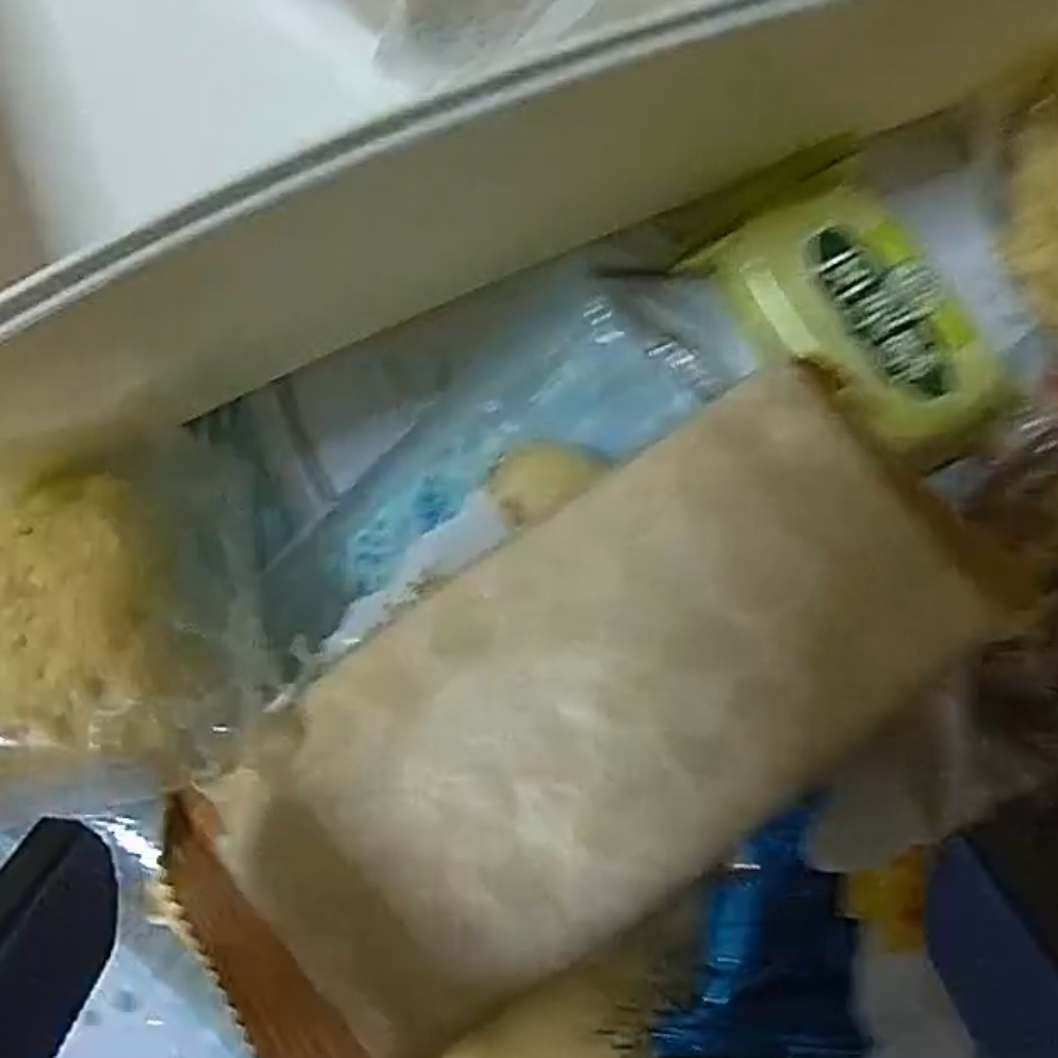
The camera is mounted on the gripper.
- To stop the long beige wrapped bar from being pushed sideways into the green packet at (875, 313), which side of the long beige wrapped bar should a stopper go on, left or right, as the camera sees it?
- right
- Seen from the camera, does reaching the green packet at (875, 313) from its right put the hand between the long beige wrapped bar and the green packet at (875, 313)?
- no
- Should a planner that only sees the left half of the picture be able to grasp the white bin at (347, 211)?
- yes
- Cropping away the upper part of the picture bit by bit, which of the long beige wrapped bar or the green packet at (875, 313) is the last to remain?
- the long beige wrapped bar
